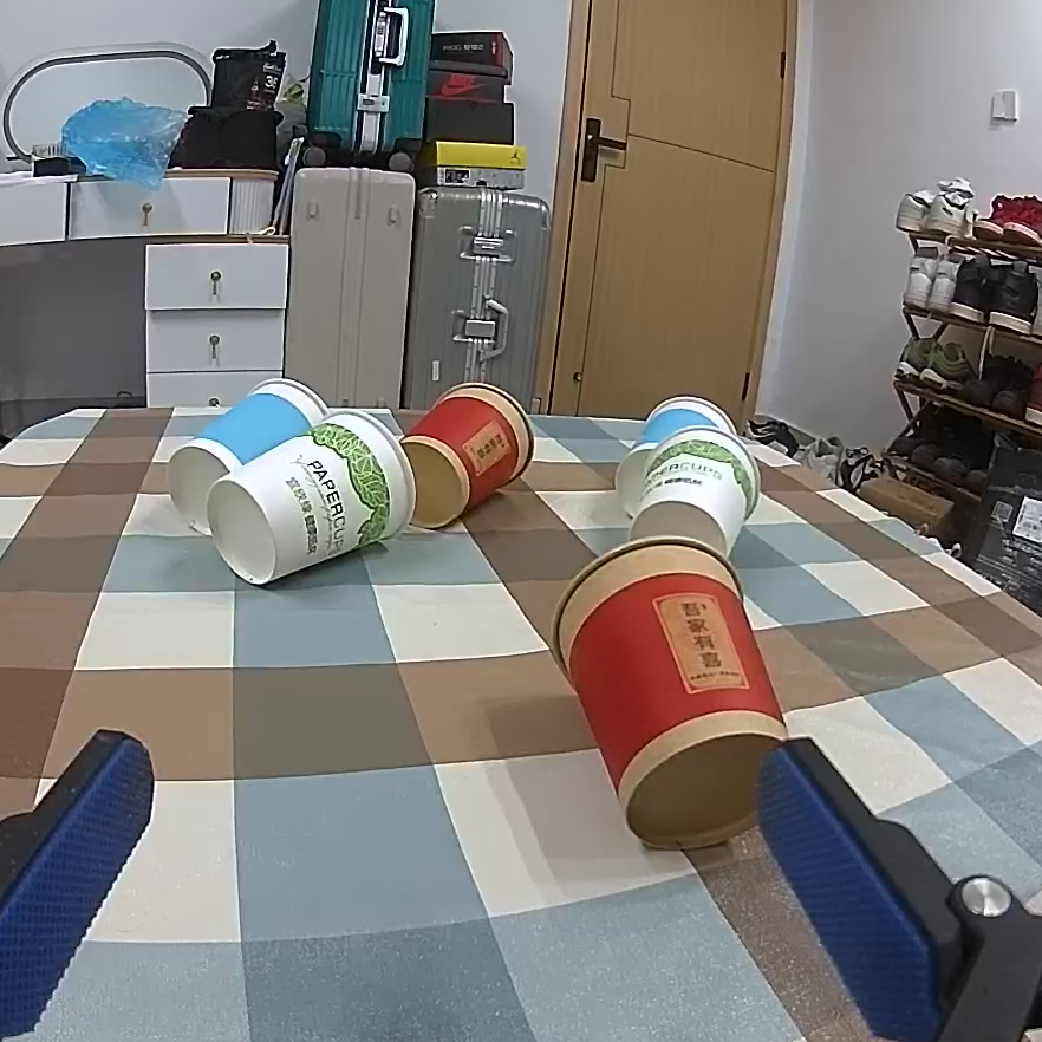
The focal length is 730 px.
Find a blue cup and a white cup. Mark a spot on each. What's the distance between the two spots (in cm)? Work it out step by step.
Blue cup: pixel (284, 406), depth ≈ 40.0 cm
White cup: pixel (330, 493), depth ≈ 33.2 cm
Gap in the image plane ≈ 6.5 cm
Depth gap = 40.0 - 33.2 = 6.8 cm
Distance = √(gap in the image plane² + depth gap²) = √(6.5² + 6.8²) = 9.4 cm
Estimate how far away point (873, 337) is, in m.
2.07
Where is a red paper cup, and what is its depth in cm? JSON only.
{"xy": [658, 652], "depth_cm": 20.6}
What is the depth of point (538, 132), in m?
2.08
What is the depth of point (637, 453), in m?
0.44
